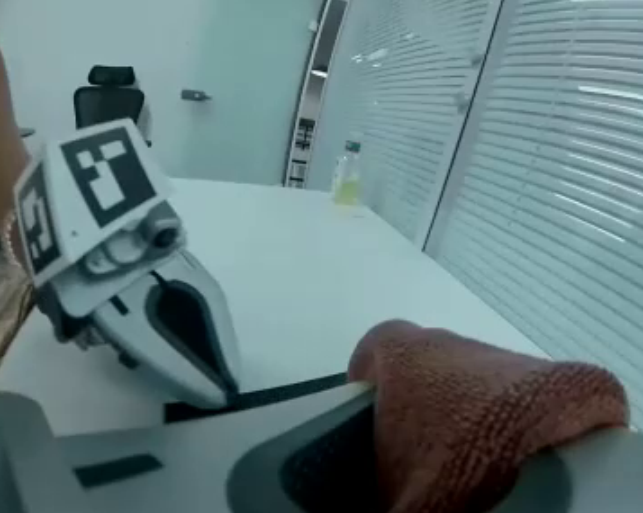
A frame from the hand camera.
Tell me which of the spot at <290, 11> and the spot at <501, 191> sits nearer to the lens. -> the spot at <501, 191>
How far does the spot at <499, 220> lie from the point of view of this shot, in mm? -> 401 millimeters
Can you tell if the spot at <454, 141> is more than 1000 millimeters away from the camera? -> no
In terms of distance from the camera, does the spot at <492, 249> exceed the spot at <188, 159>? -> no
Measure how far the spot at <492, 249> and the spot at <188, 159> are from each other. Give it in mm. -> 2332 millimeters
So is the spot at <429, 18> further from the camera than 1000 millimeters, would you say? -> no
